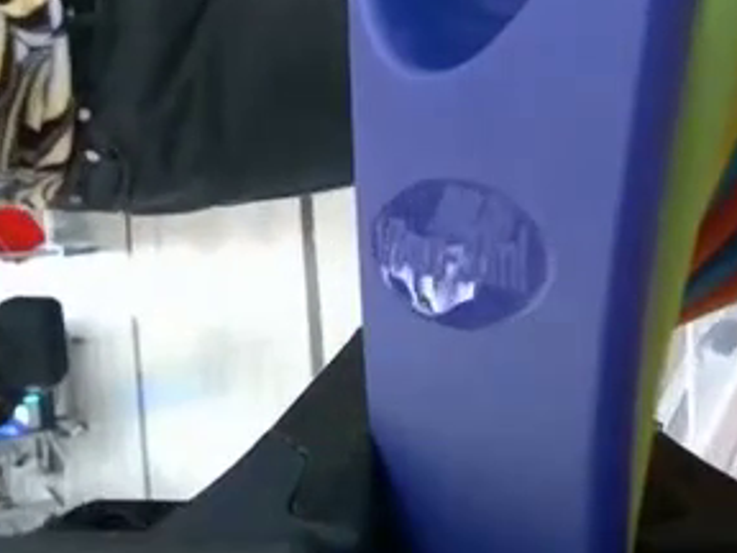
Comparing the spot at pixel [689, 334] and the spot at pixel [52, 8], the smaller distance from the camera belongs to the spot at pixel [689, 334].
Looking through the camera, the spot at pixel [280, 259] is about 237 centimeters away.
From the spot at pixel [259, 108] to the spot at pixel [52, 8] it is 18 centimeters.
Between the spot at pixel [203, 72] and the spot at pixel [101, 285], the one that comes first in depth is the spot at pixel [203, 72].
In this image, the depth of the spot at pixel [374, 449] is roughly 7 centimeters.
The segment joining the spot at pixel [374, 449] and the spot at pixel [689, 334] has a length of 17 centimeters.
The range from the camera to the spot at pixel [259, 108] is 69 centimeters.
